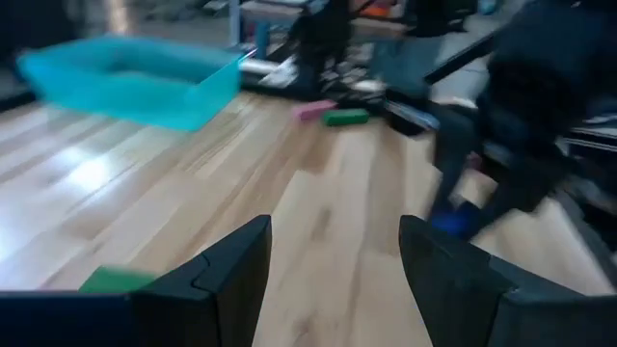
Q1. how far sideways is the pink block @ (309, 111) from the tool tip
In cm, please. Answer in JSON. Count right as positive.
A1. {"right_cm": -1.3}

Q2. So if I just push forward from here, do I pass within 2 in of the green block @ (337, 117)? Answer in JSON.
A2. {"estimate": true}

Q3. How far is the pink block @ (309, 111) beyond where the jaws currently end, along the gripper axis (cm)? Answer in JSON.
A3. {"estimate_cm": 40.4}

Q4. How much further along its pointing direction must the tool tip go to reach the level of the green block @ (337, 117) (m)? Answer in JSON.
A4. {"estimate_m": 0.391}

